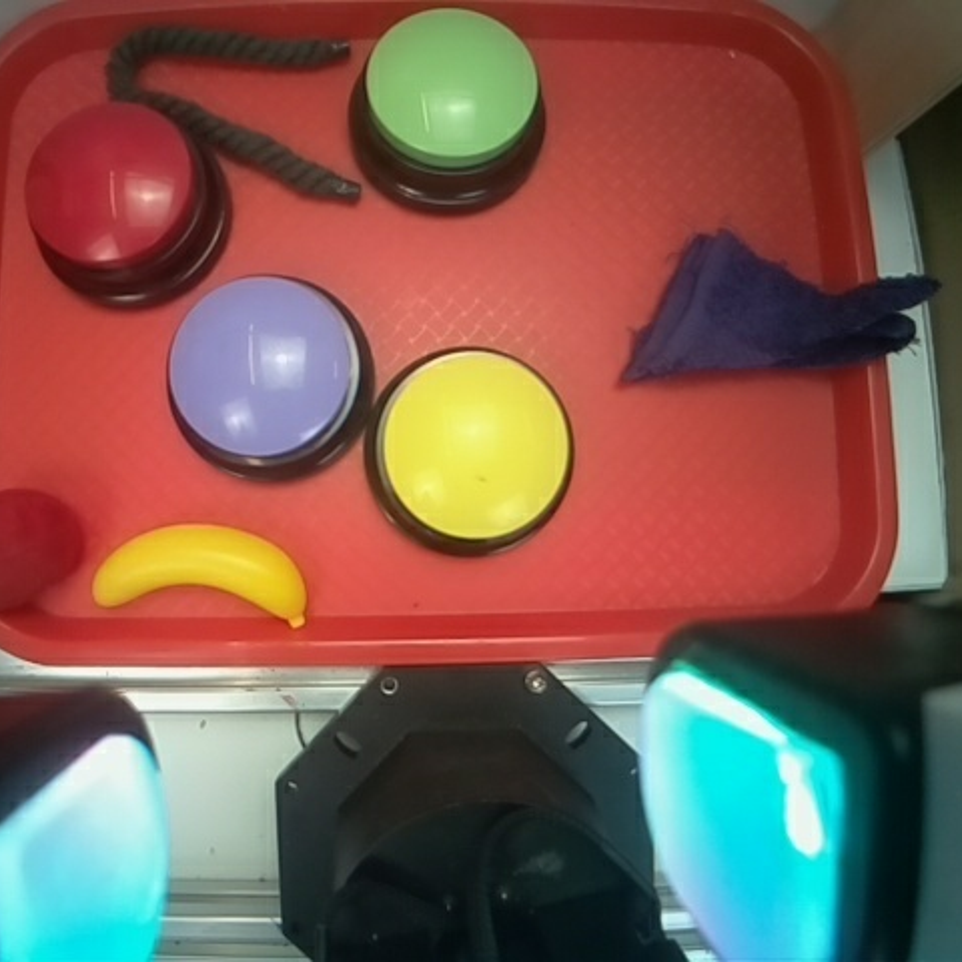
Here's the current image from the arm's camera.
distance from the purple button seen at (265, 365) to the green button seen at (447, 87) (cm): 13.5
estimated 3D distance, the yellow button seen at (475, 445) to the purple-blue cloth seen at (762, 313) (cm): 14.4
object width the purple button seen at (265, 365) (cm): 7.7
the yellow button seen at (475, 445) grasp width (cm): 7.8
range to the red button seen at (115, 179) (cm): 25.2
